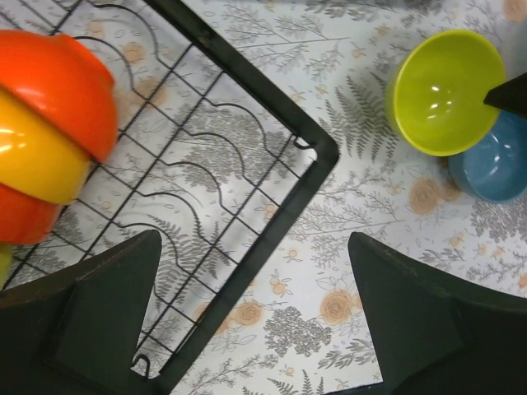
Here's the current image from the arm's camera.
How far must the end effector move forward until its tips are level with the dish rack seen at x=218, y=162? 0.159 m
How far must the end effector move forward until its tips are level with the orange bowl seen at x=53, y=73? 0.102 m
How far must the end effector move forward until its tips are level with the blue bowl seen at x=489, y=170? 0.203 m
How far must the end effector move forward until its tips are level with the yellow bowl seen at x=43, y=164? 0.066 m
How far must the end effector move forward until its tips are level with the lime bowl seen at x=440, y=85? 0.222 m
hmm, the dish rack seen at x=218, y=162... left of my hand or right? left
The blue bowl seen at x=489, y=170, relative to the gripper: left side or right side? right
